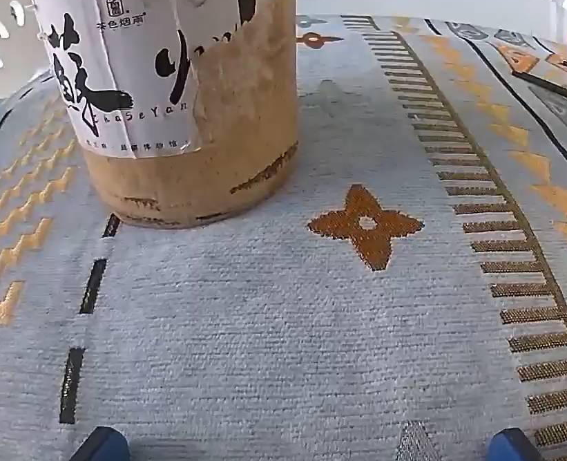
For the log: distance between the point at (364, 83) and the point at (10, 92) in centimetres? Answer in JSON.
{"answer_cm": 46.8}

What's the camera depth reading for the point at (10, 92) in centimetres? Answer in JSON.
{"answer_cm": 45.7}

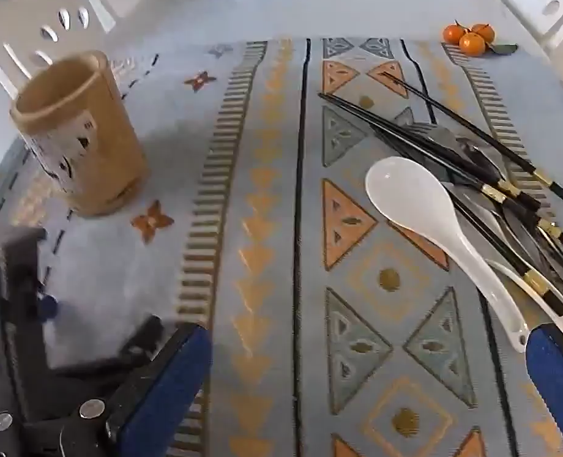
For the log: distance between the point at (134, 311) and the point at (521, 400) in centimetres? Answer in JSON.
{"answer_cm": 27.7}

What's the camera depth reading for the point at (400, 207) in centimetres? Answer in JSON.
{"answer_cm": 26.4}

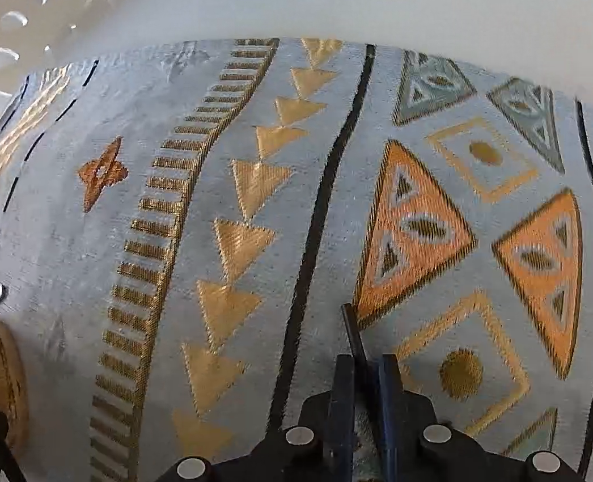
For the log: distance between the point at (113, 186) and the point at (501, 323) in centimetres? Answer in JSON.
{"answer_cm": 18.9}

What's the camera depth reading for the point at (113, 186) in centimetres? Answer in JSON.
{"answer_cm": 16.4}

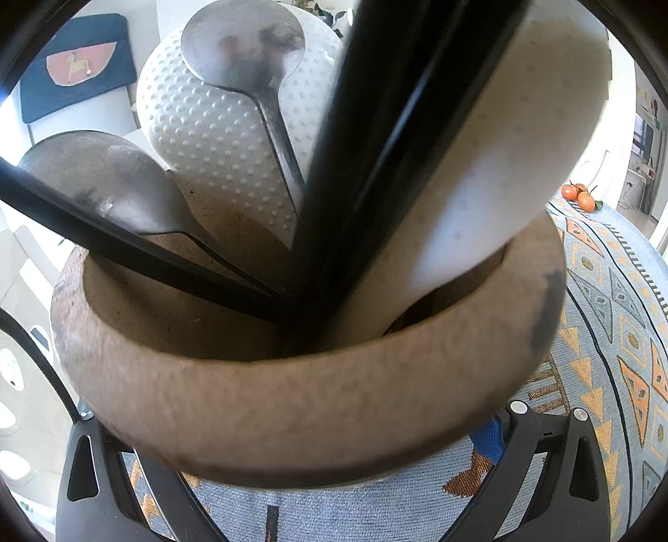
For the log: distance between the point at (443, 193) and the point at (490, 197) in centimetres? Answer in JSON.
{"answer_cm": 1.1}

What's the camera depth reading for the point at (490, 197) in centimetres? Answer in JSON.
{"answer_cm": 4.6}

